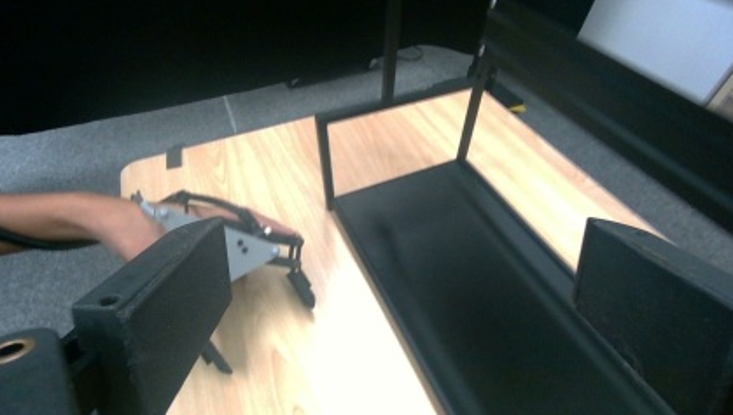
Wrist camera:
The rack seen at 452,277 is at a depth of 393 mm.
Point 501,370 and the rack seen at 452,277 sit about 98 mm from each other.
Relative to the camera, point 293,207 sits at a depth of 465 mm.
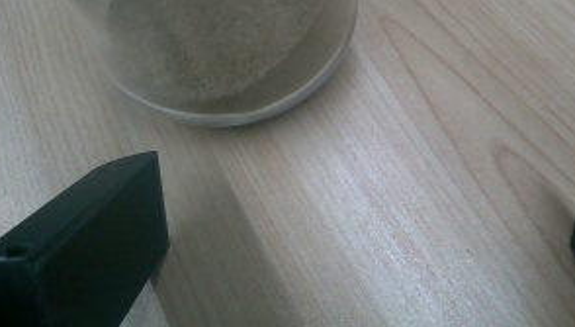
Point 574,69 is at a depth of 125 mm.
Point 192,310 and point 12,73 sit about 100 mm from each other.
Relative to the camera, point 192,310 sits at a depth of 110 mm.
